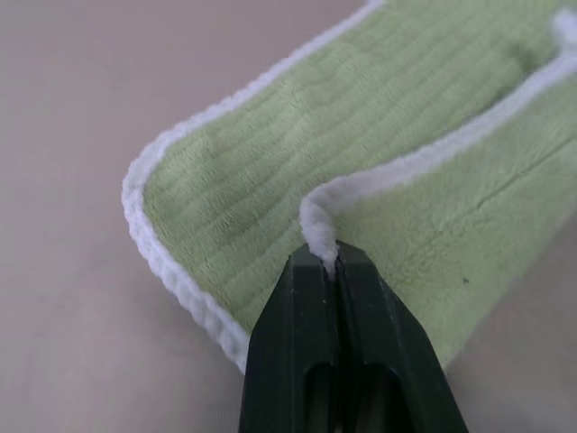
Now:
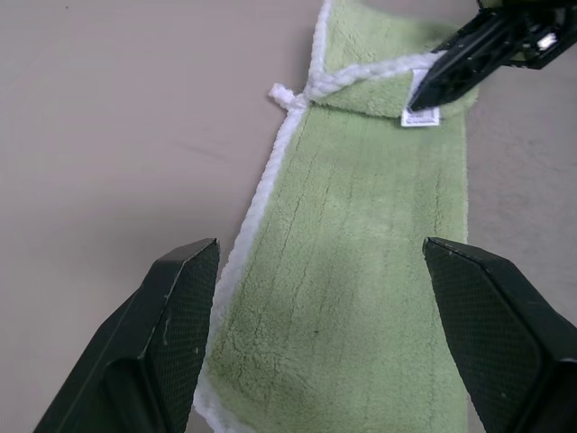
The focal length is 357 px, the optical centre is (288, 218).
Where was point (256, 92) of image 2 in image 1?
out of view
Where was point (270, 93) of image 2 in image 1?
out of view
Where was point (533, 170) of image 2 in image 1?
out of view
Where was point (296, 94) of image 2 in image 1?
out of view
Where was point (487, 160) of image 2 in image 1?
out of view
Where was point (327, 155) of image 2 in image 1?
out of view
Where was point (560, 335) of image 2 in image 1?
on the gripper
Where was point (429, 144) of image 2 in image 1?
out of view
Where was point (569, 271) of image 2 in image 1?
out of view
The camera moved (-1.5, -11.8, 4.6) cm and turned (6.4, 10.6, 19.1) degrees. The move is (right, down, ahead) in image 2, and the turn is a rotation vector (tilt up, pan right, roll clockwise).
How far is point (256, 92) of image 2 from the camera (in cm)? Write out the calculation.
Same point in image 1: out of view, so can't triangulate
Depth by eye ≈ 24.6 cm
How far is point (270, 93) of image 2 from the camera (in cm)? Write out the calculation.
Same point in image 1: out of view, so can't triangulate
Depth by eye ≈ 24.4 cm
